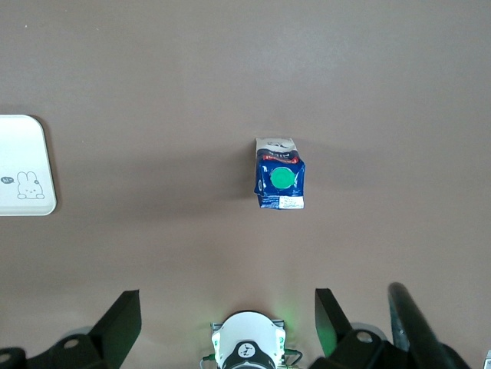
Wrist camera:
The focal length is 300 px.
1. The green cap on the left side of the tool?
Nope.
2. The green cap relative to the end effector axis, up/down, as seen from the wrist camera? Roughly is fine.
Up by 4 cm.
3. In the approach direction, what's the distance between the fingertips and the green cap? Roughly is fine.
28 cm.
